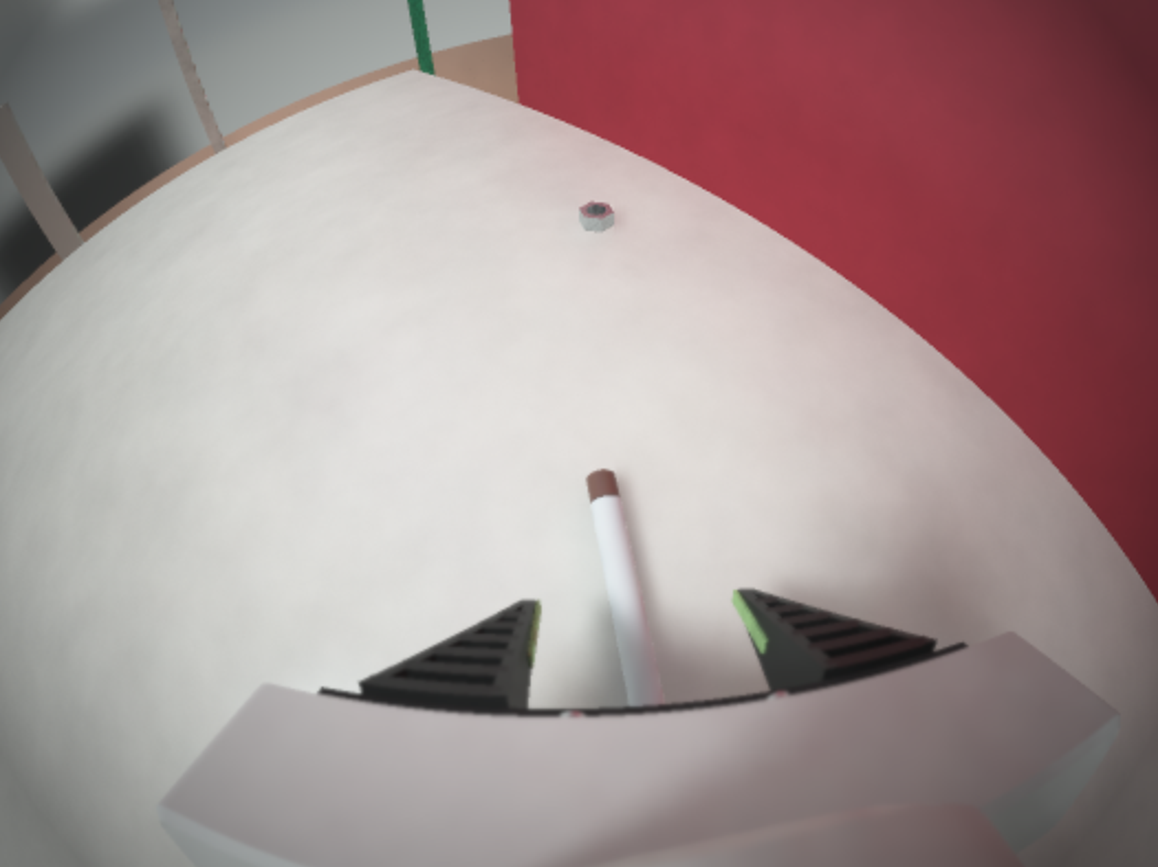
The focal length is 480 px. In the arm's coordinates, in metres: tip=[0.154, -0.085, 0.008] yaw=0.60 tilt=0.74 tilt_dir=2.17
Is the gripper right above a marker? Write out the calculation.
Marker: pixel (624, 590)
Where the gripper would land, going straight down: (631, 619)
Offset right in the picture ≈ -0.003 m
Offset up in the picture ≈ 0.010 m
Picture right, in the arm's axes = (cos(yaw), sin(yaw)) = (cos(0.60), sin(0.60)) = (0.825, 0.565)
Picture up, in the arm's axes = (-sin(yaw), cos(yaw)) = (-0.565, 0.825)
Move = offset right · picture right + offset up · picture up = -0.003 · (0.825, 0.565) + 0.010 · (-0.565, 0.825) = (-0.008, 0.007) m
Goal = tip + move = (0.154, -0.085) + (-0.008, 0.007) = (0.146, -0.078) m
Length of the move = √((-0.008)² + 0.007²) = 0.011 m
Lined up (within 0.02 m)? 0.011 < 0.02, so yes
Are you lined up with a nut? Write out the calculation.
Nut: pixel (595, 223)
Where the gripper would land, going straight down: (631, 619)
Offset right in the picture ≈ -0.004 m
Offset up in the picture ≈ 0.224 m
Picture right, in the arm's axes = (cos(yaw), sin(yaw)) = (cos(0.60), sin(0.60)) = (0.825, 0.565)
Picture up, in the arm's axes = (-sin(yaw), cos(yaw)) = (-0.565, 0.825)
Move = offset right · picture right + offset up · picture up = -0.004 · (0.825, 0.565) + 0.224 · (-0.565, 0.825) = (-0.130, 0.183) m
Goal = tip + move = (0.154, -0.085) + (-0.130, 0.183) = (0.024, 0.098) m
Length of the move = √((-0.130)² + 0.183²) = 0.224 m
Lined up (within 0.02 m)? 0.224 ≥ 0.02, so no
